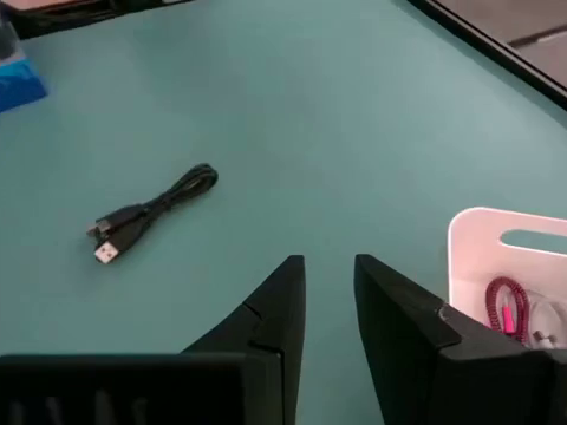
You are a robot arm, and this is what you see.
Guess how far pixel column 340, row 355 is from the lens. That's 0.261 m.
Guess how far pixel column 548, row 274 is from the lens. That's 0.255 m.
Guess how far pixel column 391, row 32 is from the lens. That's 0.508 m.
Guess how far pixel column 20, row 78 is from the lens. That's 0.433 m.
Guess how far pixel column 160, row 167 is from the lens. That's 0.378 m.
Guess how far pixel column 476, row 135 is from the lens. That's 0.382 m.
